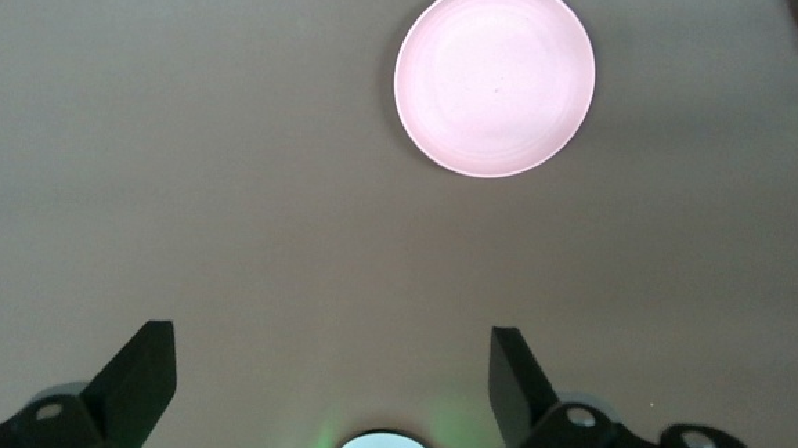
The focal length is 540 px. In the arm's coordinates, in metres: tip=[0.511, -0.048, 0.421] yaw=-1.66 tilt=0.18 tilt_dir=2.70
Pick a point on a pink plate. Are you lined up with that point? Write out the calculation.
Pink plate: pixel (497, 79)
Going straight down, the gripper lands at: (381, 113)
Error right in the image: about 0.120 m
Error up in the image: about 0.036 m
Image right, in the arm's axes = (cos(yaw), sin(yaw)) = (cos(-1.66), sin(-1.66)) = (-0.089, -0.996)
Image up, in the arm's axes = (-sin(yaw), cos(yaw)) = (0.996, -0.089)
Move = error right * image right + error up * image up = 0.120 * (-0.089, -0.996) + 0.036 * (0.996, -0.089) = (0.025, -0.123) m
Target = tip + move = (0.511, -0.048) + (0.025, -0.123) = (0.536, -0.171) m
Distance to move = sqrt(0.025^2 + (-0.123)^2) = 0.126 m
Lined up (within 0.02 m)? 0.126 >= 0.02, so no
